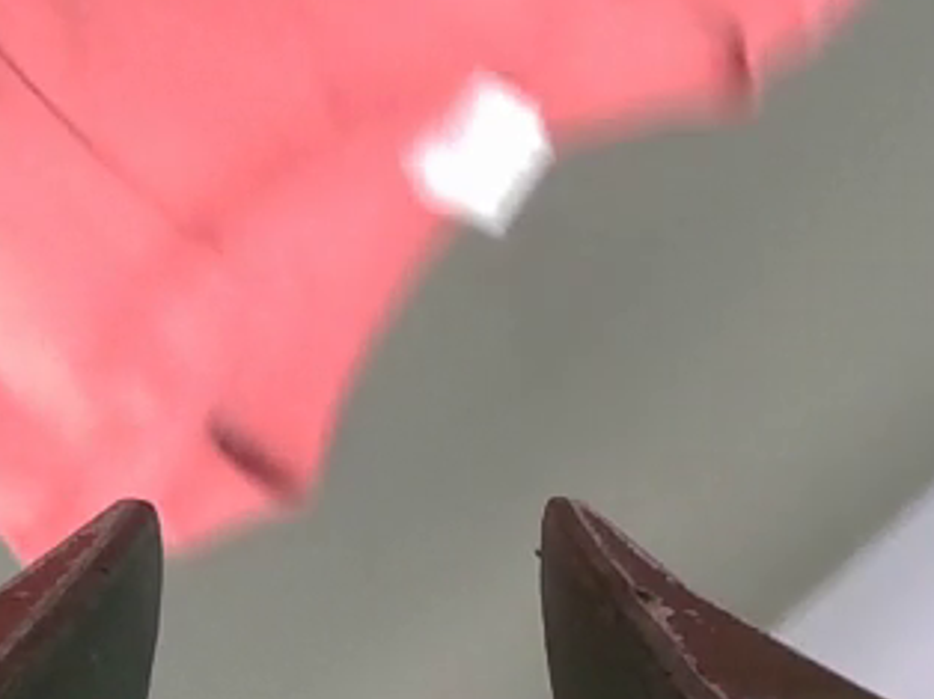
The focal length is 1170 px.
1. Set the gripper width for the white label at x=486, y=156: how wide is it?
3.2 cm.
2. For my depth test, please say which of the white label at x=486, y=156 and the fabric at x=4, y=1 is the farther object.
The white label.
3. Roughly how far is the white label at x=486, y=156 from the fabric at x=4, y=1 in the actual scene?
10.8 cm.
